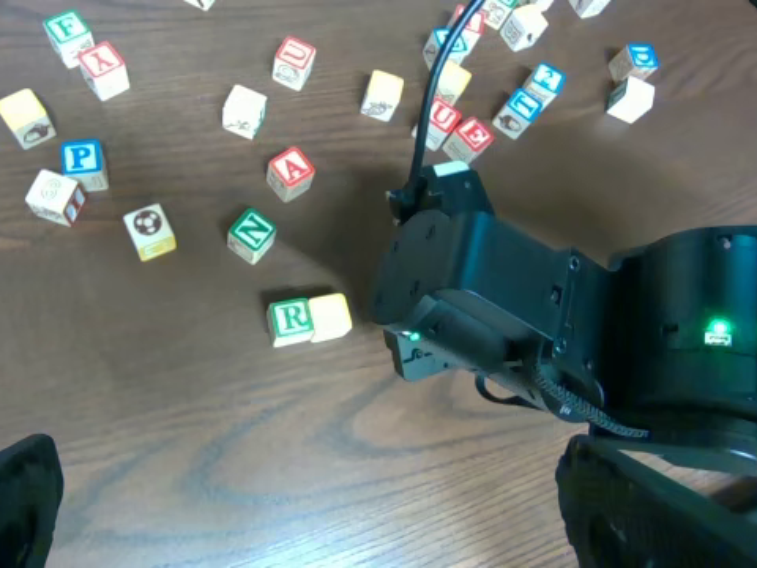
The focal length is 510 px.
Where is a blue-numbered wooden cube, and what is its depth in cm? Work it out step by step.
Location: (82, 155)
Edge pixels: (85, 139), (85, 188)
Size in the image = 188 − 139 = 49 px
Actual size ≈ 3.8 cm
Distance from the camera = focal length × actual size ÷ size in the image = 510 × 3.8 ÷ 49 = 39.6 cm
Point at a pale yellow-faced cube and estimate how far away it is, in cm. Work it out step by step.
Location: (327, 306)
Edge pixels: (324, 295), (333, 339)
Size in the image = √((333 − 324)² + (339 − 295)²) = 45 px
Actual size ≈ 3.4 cm
Distance from the camera = focal length × actual size ÷ size in the image = 510 × 3.4 ÷ 45 = 38.5 cm
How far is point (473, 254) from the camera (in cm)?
20.0
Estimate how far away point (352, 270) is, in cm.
44.9
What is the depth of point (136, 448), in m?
0.38
